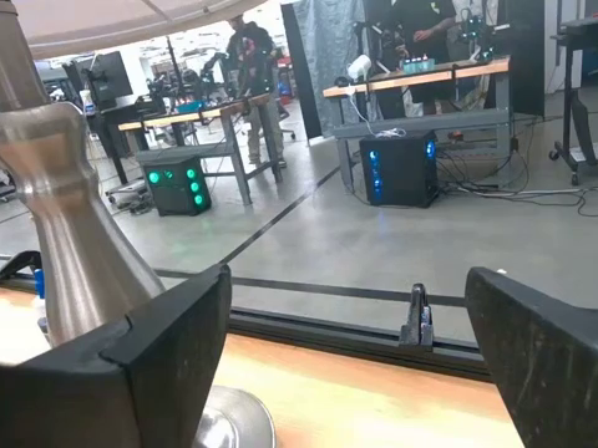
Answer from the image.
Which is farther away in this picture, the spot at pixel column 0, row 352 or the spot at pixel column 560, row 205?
The spot at pixel column 560, row 205.
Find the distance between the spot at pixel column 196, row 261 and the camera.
Approximately 2167 millimeters.
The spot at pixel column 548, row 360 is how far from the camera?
Approximately 72 millimeters.
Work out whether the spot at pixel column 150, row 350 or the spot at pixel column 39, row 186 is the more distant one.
The spot at pixel column 39, row 186.
